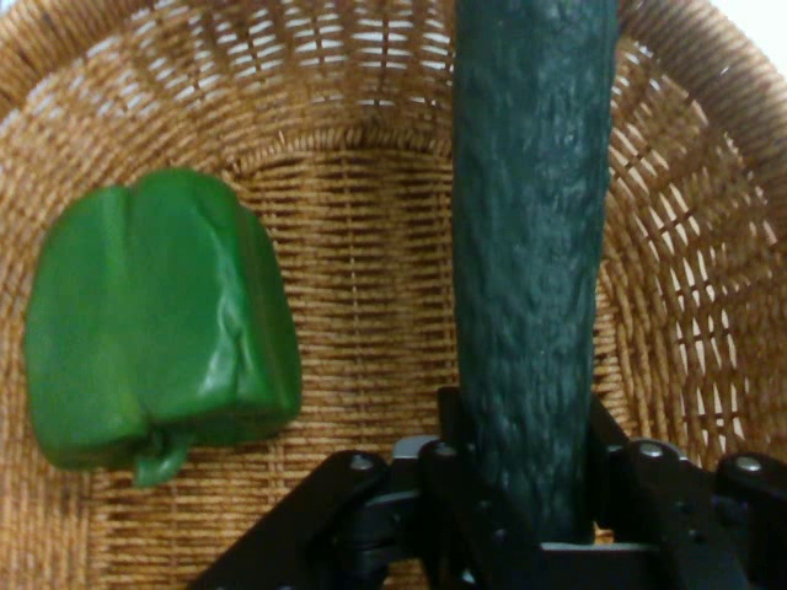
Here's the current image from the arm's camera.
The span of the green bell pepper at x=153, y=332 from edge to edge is 3 inches.
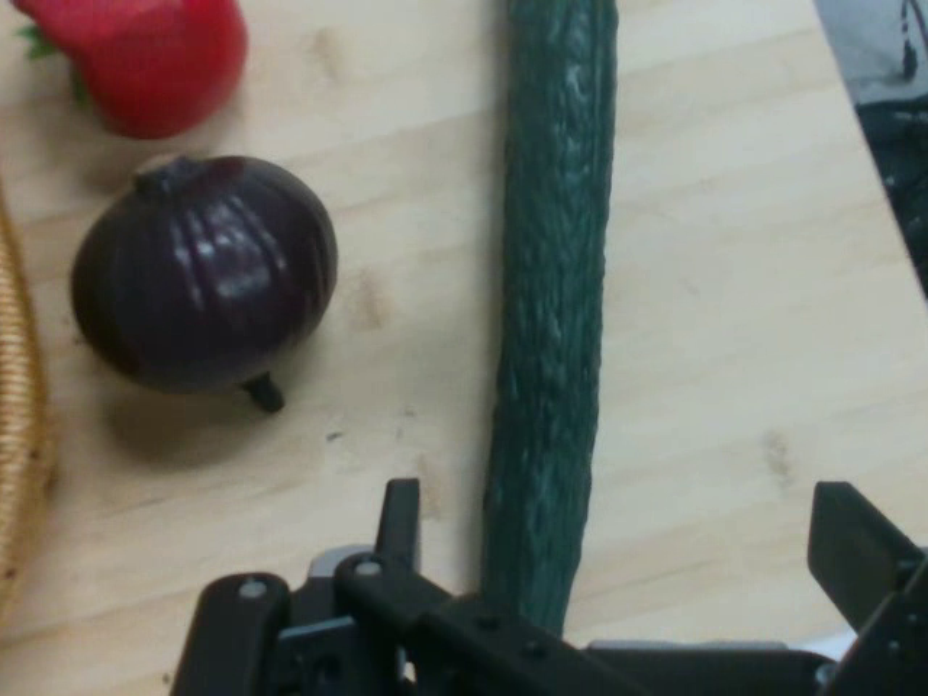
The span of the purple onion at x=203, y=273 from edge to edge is 3 inches.
